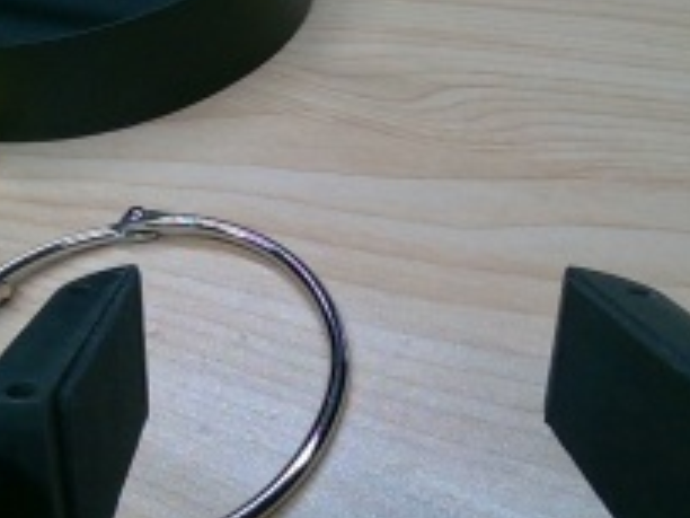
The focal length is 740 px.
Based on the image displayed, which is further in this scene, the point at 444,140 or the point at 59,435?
the point at 444,140

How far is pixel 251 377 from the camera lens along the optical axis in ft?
0.472

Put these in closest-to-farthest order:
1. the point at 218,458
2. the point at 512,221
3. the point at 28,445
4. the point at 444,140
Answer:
the point at 28,445, the point at 218,458, the point at 512,221, the point at 444,140

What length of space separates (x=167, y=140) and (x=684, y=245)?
5.10 inches

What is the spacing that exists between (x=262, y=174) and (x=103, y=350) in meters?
0.112

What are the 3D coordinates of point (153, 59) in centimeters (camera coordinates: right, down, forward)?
(-5.1, -5.3, 19.4)

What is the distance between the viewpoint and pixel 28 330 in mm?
79

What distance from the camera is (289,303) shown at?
15.7 cm

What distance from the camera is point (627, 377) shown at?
8.4cm

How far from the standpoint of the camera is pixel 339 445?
13.3 cm

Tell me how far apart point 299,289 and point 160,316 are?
31mm

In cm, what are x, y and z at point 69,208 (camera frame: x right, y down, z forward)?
(-7.0, -1.3, 18.2)

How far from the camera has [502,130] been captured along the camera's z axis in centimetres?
19.4

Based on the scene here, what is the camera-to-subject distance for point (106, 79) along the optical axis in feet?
0.629

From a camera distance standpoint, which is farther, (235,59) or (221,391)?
(235,59)

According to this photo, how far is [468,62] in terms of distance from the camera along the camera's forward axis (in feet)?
0.707

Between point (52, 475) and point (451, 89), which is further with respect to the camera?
point (451, 89)

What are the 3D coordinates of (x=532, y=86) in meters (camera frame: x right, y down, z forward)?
(0.050, -0.047, 0.206)

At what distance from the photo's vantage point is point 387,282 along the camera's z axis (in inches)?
6.29

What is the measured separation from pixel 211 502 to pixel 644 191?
0.119 m

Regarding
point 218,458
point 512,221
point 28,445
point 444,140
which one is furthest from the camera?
point 444,140

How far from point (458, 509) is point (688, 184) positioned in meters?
0.099

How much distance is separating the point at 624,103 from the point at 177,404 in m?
0.138
